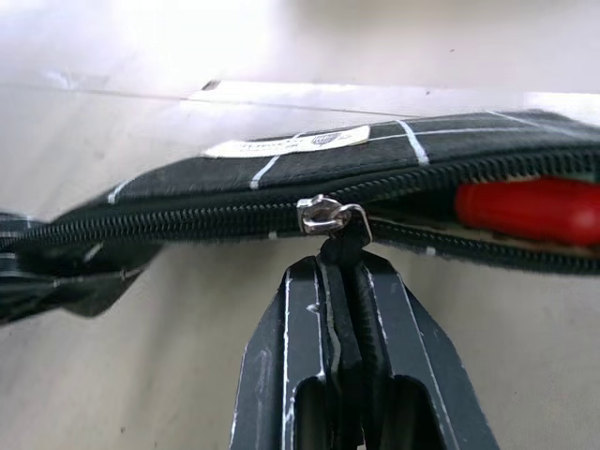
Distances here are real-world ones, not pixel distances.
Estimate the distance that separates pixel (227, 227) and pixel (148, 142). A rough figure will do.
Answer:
Around 208 millimeters, point to point.
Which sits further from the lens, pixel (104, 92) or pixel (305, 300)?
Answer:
Pixel (104, 92) lies farther out.
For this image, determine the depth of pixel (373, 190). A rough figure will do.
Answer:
The depth is 74 millimeters.
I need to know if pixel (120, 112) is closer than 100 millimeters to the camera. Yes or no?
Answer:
No.
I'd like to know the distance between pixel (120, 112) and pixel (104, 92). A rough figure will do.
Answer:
The distance is about 38 millimeters.
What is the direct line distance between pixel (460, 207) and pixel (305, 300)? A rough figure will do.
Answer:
About 41 millimeters apart.
